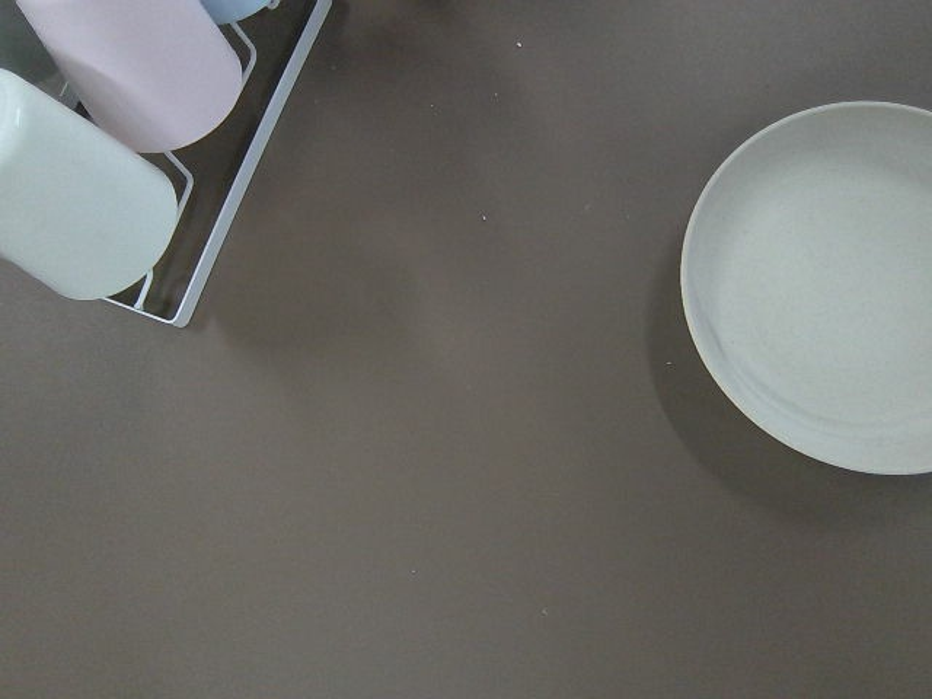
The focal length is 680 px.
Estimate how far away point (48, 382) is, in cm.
40.2
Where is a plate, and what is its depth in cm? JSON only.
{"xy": [807, 268], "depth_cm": 38.0}
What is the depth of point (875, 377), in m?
0.369
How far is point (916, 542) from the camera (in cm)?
35.7
